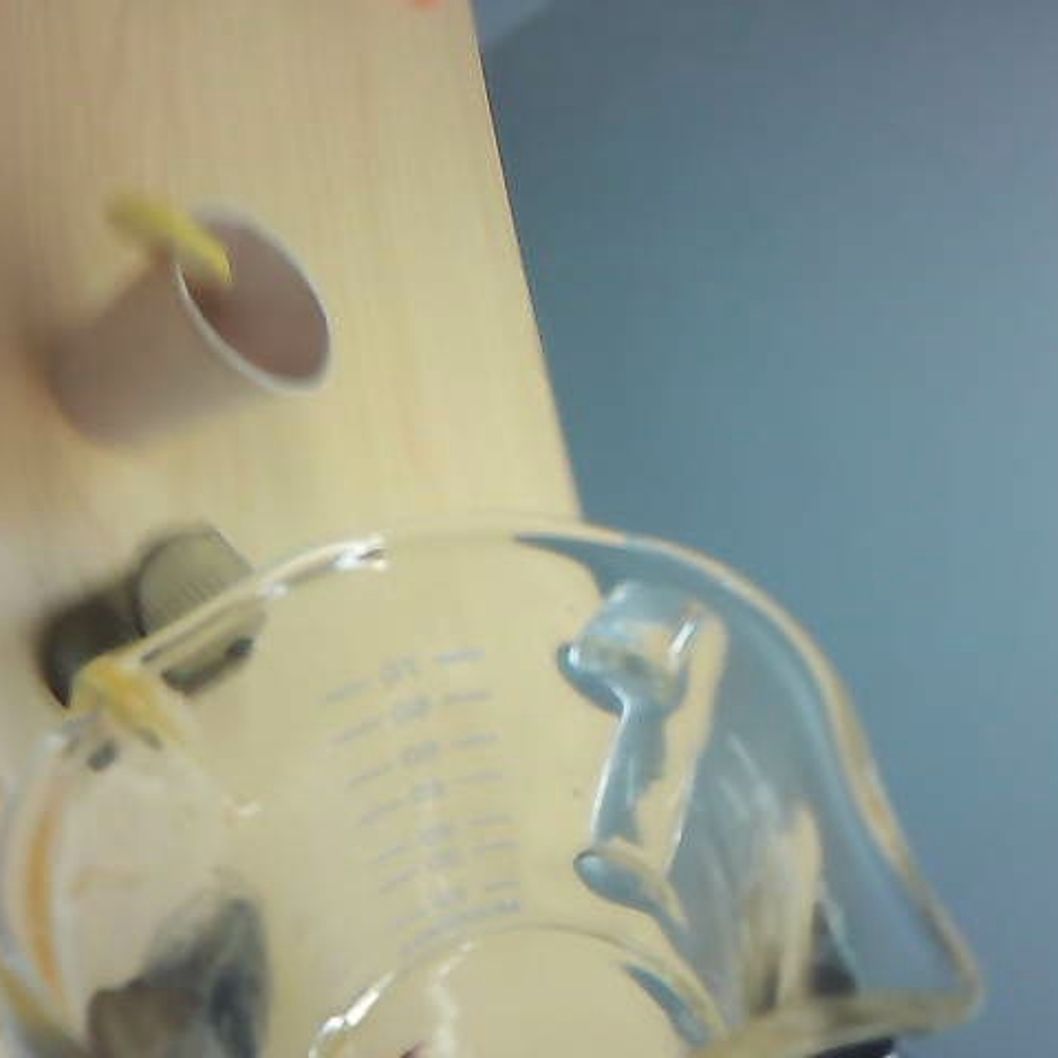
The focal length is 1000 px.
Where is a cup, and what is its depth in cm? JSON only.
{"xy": [181, 351], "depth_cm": 37.0}
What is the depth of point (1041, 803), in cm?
135.3
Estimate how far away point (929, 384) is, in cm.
150.2
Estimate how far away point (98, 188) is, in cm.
46.7
